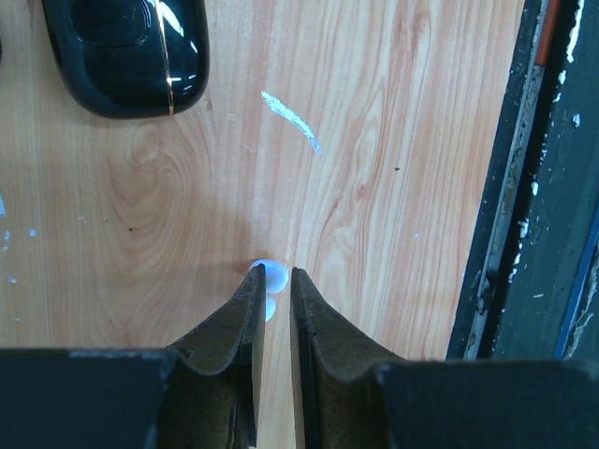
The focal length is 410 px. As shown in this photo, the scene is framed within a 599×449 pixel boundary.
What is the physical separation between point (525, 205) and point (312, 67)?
0.502 ft

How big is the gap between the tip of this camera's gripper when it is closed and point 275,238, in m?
0.026

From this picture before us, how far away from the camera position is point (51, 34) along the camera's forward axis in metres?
0.108

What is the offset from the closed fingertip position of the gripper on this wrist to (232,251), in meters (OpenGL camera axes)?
(-0.020, 0.008, -0.015)

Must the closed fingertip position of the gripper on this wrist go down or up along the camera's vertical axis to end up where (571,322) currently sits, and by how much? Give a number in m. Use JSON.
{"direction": "down", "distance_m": 0.046}

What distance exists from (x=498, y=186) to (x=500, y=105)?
0.166 feet

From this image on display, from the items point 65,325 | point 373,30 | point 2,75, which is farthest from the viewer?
point 373,30

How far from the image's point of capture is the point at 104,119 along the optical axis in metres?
0.133

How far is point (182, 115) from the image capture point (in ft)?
0.469

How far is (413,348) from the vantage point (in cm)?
22.3

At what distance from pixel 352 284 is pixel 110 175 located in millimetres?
116

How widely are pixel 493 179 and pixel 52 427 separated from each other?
24.1 centimetres

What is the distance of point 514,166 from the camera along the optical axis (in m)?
0.232

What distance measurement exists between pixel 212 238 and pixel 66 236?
0.052 metres

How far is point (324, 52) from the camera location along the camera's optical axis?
159 millimetres

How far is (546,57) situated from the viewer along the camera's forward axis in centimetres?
21.7

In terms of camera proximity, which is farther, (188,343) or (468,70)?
(468,70)

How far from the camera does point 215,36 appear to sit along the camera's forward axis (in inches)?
5.55

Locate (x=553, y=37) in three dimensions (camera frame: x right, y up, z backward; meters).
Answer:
(0.132, 0.097, -0.215)

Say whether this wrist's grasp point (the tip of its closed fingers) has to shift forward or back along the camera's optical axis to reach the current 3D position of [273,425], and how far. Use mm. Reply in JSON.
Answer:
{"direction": "forward", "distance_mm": 48}

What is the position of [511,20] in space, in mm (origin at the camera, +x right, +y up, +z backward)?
(99, 95, -192)

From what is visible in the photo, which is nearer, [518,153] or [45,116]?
[45,116]

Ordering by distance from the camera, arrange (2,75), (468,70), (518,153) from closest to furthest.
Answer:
(2,75) → (468,70) → (518,153)

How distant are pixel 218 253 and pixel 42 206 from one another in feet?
0.211

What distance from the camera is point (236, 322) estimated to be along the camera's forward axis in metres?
0.092

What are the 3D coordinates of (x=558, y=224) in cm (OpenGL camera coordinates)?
(15.4, 0.0, -24.6)

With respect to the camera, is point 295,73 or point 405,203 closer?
point 295,73
